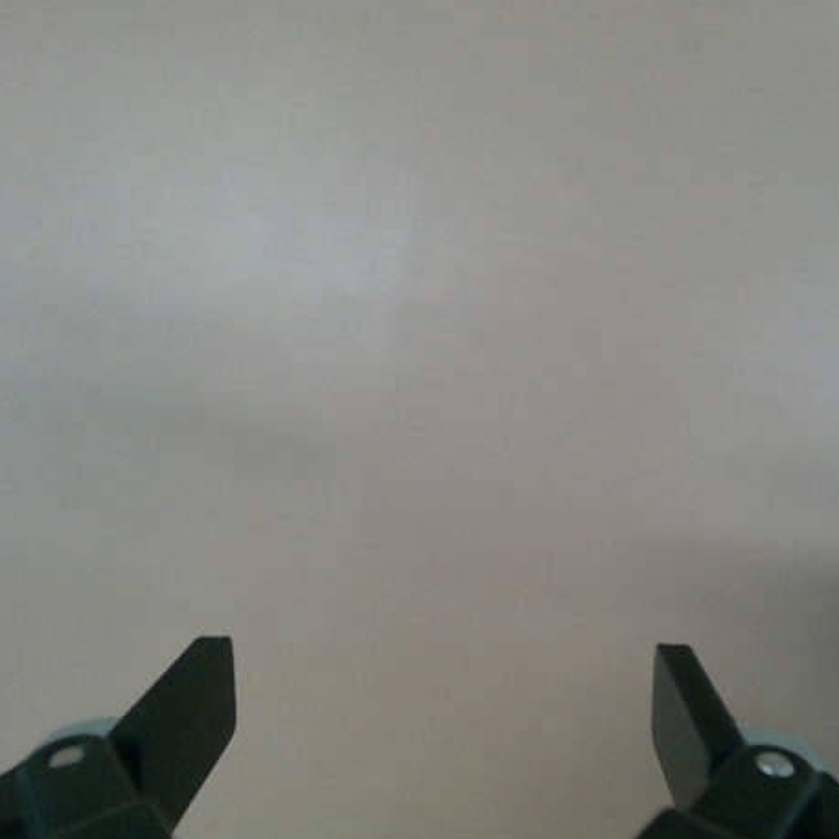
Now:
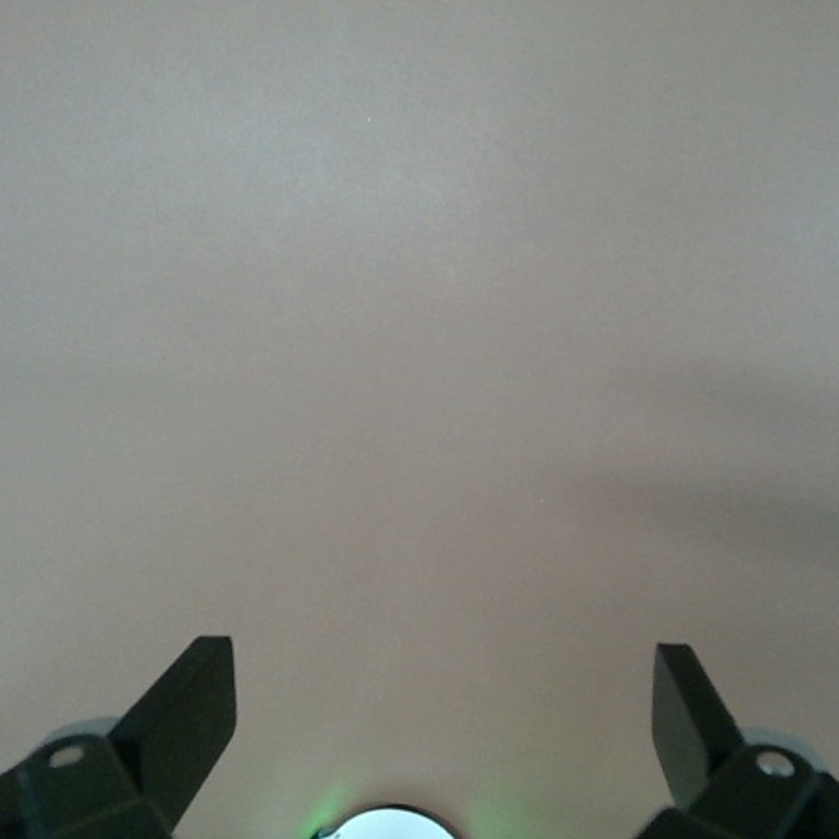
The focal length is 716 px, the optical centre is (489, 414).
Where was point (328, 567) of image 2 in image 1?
[79, 660]
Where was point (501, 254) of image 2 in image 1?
[256, 355]
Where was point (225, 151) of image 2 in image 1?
[11, 242]
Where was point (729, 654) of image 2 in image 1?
[480, 796]
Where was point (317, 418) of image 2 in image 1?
[77, 505]
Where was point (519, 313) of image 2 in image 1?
[272, 414]
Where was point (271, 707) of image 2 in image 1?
hidden
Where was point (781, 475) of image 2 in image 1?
[532, 603]
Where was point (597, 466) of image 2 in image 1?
[344, 577]
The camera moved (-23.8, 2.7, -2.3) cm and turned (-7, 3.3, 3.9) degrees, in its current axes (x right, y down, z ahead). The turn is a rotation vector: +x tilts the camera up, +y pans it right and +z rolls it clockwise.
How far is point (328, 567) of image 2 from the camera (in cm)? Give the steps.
In image 1: (79, 660)
Lens distortion: small
Without the rotation = (79, 660) rotated by (7, -3.3, -3.9) degrees = (54, 601)
Disparity in x = 54 - 328 = -274 px
Pixels from centre = 54 - 489 = -435 px
Depth = (focal length * move right - pixels from centre * move ahead) / disparity = (716 * (-23.8) - (-435) * (-2.3)) / (-274) = (-17040.8 - 1000.5) / (-274) = -18041.3 / (-274) = 65.8 cm
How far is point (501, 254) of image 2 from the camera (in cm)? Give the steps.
In image 1: (256, 355)
Lens distortion: small
Without the rotation = (256, 355) rotated by (7, -3.3, -3.9) degrees = (198, 282)
Disparity in x = 198 - 501 = -303 px
Pixels from centre = 198 - 489 = -291 px
Depth = (focal length * move right - pixels from centre * move ahead) / disparity = (716 * (-23.8) - (-291) * (-2.3)) / (-303) = (-17040.8 - 669.3) / (-303) = -17710.1 / (-303) = 58.4 cm
